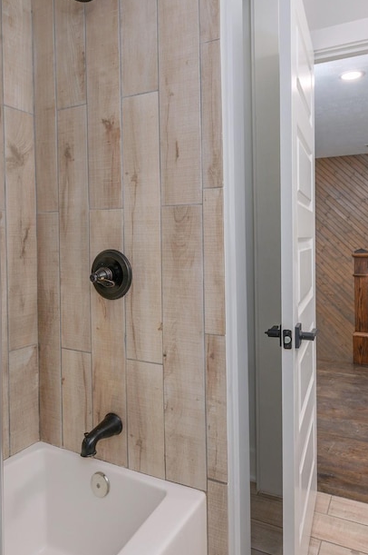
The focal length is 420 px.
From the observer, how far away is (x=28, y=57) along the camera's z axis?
1.64 meters

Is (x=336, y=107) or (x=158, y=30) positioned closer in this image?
(x=158, y=30)

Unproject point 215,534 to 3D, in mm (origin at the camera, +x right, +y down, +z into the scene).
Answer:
(104, 811, 1417)

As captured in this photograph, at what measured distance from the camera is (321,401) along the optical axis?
11.0 ft

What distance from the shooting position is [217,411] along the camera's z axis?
1369mm

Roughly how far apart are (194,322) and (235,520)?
25.6 inches

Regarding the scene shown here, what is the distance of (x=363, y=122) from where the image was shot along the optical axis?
4336mm

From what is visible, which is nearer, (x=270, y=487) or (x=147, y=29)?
(x=147, y=29)

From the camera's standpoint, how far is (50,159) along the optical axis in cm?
165

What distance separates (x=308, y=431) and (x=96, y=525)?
844 millimetres

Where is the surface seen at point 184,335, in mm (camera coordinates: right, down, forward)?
(5, 185, 1403)

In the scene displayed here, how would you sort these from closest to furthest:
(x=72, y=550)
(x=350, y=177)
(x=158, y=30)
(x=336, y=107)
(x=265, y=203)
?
(x=158, y=30) < (x=72, y=550) < (x=265, y=203) < (x=336, y=107) < (x=350, y=177)

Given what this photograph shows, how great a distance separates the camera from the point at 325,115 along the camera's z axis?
4113 mm

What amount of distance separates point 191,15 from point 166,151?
1.40 ft

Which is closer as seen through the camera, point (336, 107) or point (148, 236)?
point (148, 236)

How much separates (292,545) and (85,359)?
918 mm

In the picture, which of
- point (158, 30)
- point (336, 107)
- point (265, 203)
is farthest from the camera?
point (336, 107)

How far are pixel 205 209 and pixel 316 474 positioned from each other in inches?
60.3

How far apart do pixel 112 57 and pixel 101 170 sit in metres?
0.39

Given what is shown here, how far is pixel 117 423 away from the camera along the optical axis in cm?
155

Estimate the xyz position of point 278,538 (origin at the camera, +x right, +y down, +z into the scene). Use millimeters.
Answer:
(398, 1071, 1826)

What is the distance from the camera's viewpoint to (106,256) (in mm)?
1500

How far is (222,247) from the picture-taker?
1.31 m
